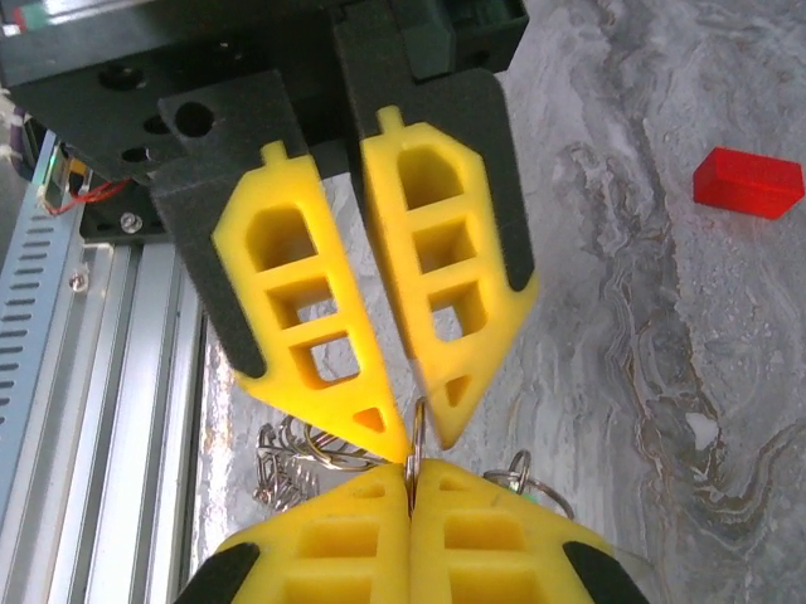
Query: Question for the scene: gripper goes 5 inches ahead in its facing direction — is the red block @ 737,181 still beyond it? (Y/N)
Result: Y
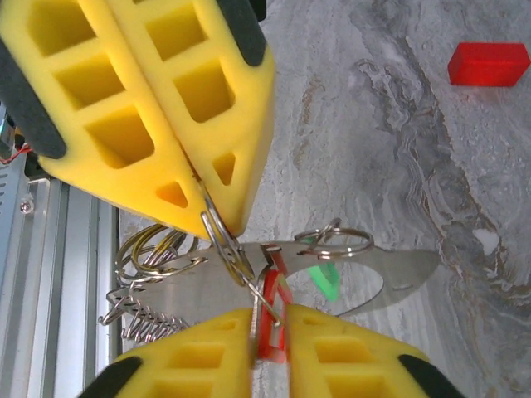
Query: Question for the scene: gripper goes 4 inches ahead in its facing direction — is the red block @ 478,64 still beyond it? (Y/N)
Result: Y
